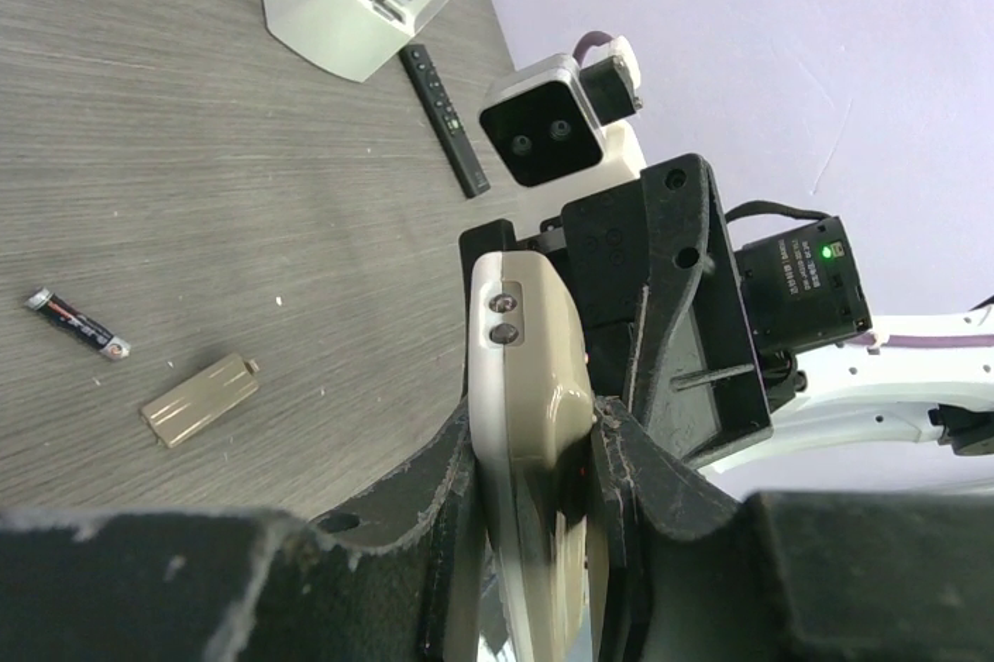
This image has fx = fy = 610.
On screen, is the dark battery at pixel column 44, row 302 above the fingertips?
Yes.
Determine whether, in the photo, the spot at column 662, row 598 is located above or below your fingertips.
Below.
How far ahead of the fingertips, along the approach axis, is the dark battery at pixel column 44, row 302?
8.9 cm.
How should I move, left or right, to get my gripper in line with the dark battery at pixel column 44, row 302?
Left.
